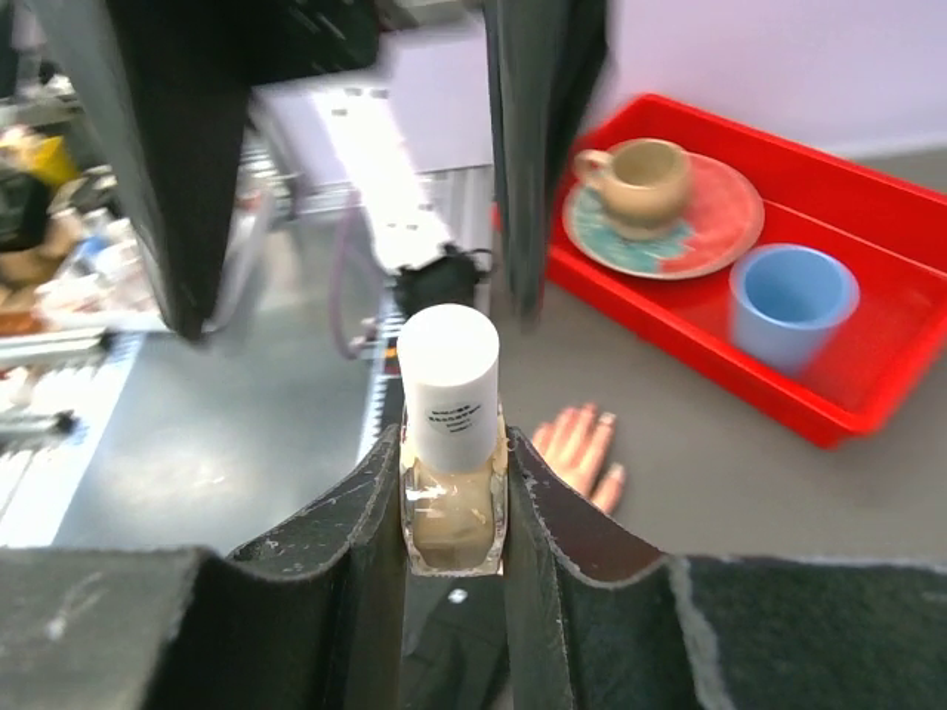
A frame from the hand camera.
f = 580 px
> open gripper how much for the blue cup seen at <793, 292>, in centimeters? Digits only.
9.5
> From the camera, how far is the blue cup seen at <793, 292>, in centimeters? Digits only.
51.6
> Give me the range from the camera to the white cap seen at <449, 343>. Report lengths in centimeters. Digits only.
8.8
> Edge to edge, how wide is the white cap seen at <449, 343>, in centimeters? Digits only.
1.4
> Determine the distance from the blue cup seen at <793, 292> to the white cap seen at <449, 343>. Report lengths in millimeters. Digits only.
520
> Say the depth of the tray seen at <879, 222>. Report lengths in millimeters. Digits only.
616
